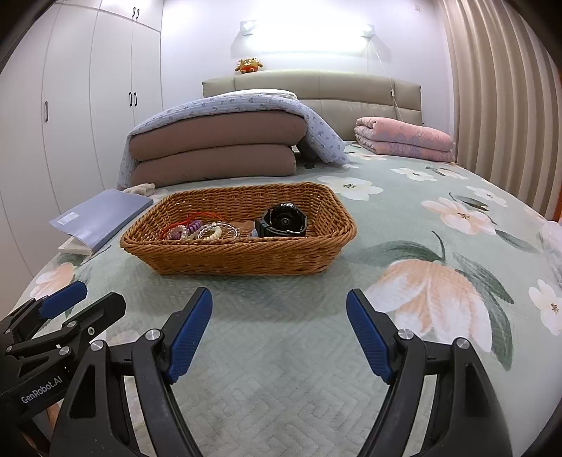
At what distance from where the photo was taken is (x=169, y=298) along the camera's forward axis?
0.733 feet

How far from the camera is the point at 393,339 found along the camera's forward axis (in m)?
0.070

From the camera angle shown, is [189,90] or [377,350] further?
[189,90]

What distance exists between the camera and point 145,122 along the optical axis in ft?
1.898

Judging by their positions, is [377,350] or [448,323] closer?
[377,350]

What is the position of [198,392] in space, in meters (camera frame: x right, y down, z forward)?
(-0.067, 0.128, 0.131)

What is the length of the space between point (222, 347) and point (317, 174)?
600 millimetres

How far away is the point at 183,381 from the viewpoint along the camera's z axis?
0.138 m

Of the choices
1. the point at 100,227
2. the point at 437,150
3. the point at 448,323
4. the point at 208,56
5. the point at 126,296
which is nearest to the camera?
the point at 448,323

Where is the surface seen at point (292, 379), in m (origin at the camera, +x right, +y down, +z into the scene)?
(0.010, 0.116, 0.144)

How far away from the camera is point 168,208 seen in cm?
34.3

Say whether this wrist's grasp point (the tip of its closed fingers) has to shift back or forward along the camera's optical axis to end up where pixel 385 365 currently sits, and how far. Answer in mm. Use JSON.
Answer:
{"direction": "back", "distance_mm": 66}

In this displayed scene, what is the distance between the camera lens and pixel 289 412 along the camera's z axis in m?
0.118

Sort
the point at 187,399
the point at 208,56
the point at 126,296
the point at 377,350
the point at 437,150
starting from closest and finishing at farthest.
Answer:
the point at 377,350, the point at 187,399, the point at 126,296, the point at 437,150, the point at 208,56

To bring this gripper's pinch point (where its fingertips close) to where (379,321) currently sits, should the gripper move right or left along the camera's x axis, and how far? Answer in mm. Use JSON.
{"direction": "right", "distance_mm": 43}

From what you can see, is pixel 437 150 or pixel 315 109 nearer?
pixel 437 150

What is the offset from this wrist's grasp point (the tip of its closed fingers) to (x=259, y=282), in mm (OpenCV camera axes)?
(-26, 20, 121)

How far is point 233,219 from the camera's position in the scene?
0.371 m

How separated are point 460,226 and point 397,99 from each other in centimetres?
165.6

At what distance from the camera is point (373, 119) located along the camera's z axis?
1.081m

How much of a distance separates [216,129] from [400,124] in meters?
1.046

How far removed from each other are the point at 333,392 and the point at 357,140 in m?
1.660

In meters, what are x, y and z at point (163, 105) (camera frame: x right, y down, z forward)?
(-1.167, -1.288, 1.646)

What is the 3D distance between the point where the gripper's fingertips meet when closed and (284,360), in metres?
0.077

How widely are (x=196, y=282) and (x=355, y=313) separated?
205 mm

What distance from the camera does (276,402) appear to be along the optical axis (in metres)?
0.126

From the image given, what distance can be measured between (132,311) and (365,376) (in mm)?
256
